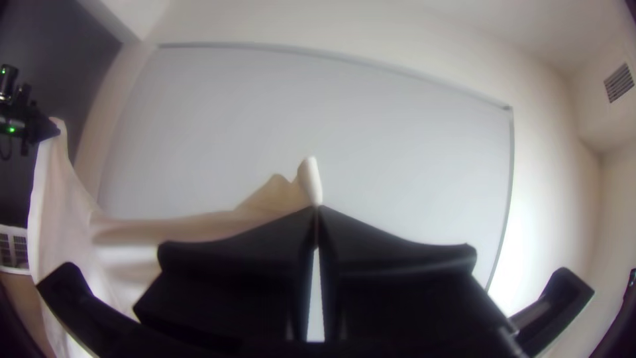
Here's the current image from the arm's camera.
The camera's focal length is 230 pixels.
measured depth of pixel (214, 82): 84.9 cm
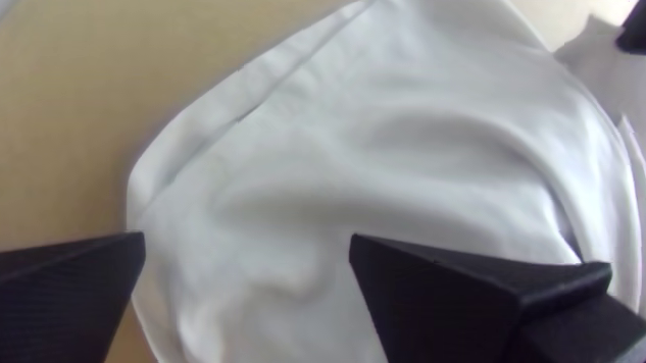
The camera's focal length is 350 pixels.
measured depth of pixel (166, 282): 19.5 cm
